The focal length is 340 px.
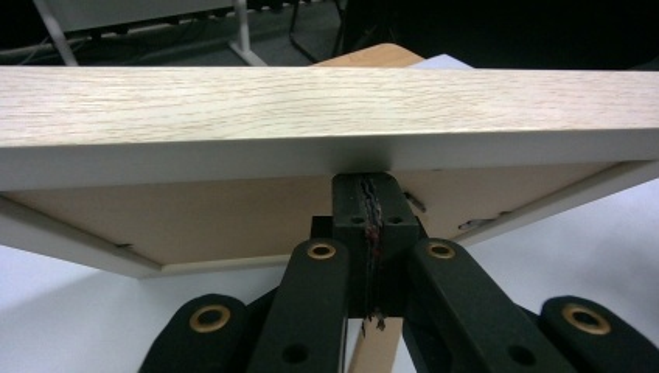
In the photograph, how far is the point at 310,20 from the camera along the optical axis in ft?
6.999

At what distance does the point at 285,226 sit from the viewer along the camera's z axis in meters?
0.188

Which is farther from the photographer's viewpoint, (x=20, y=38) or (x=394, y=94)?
(x=20, y=38)

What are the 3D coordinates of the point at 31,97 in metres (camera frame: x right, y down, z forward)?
(-0.065, -0.019, 0.073)

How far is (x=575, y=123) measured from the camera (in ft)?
0.295

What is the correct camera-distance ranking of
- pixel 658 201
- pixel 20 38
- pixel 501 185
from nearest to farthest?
pixel 501 185, pixel 658 201, pixel 20 38

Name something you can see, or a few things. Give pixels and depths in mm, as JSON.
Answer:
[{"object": "top rail", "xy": [311, 100], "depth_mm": 82}]

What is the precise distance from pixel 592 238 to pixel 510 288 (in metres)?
0.109

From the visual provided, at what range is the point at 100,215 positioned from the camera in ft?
0.409

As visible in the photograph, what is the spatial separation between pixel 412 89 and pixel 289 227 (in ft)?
0.398

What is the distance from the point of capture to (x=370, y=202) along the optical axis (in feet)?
0.282

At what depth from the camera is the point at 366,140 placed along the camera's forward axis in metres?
0.081

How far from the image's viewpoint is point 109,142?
6.8 centimetres

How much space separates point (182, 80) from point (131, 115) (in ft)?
0.050

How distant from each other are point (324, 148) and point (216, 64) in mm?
1804

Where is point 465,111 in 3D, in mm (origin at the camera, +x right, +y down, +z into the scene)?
(35, -20, 87)

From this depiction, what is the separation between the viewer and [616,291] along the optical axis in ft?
0.865

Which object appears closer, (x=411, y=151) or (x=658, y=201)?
(x=411, y=151)
